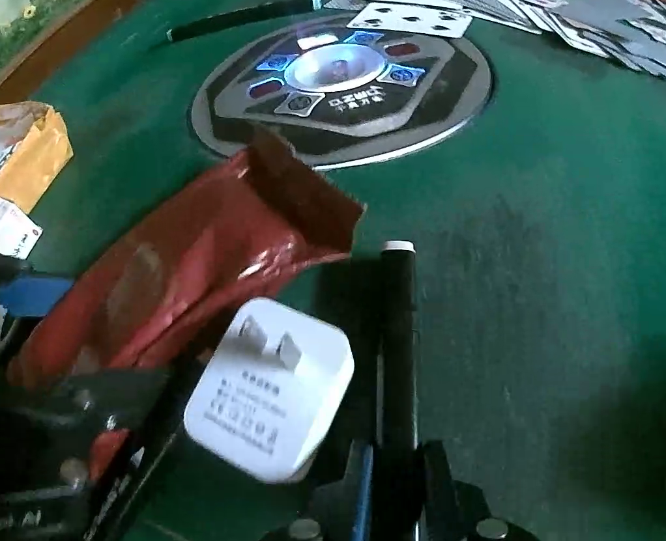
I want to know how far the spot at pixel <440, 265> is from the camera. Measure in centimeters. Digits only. 15.5
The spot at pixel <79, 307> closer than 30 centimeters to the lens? yes
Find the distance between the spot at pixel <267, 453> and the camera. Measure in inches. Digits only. 4.1
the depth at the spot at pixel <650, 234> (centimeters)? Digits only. 14.8
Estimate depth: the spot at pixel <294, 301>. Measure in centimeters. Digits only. 15.7
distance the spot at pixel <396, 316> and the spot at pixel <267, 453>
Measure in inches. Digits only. 2.4
